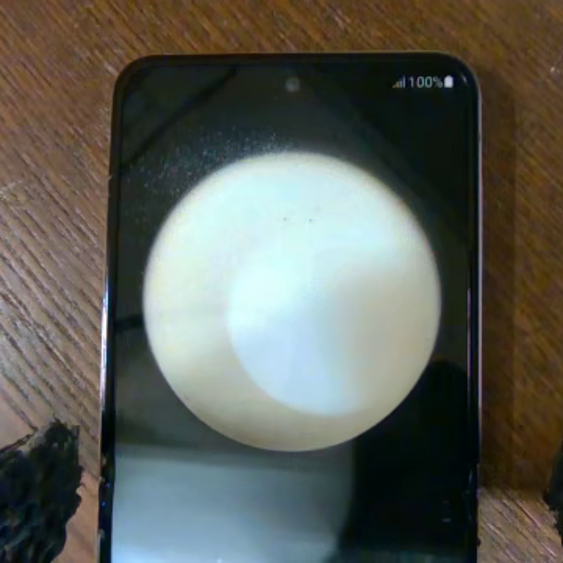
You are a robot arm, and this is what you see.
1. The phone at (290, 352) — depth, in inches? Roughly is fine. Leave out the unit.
4
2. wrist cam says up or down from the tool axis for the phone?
up
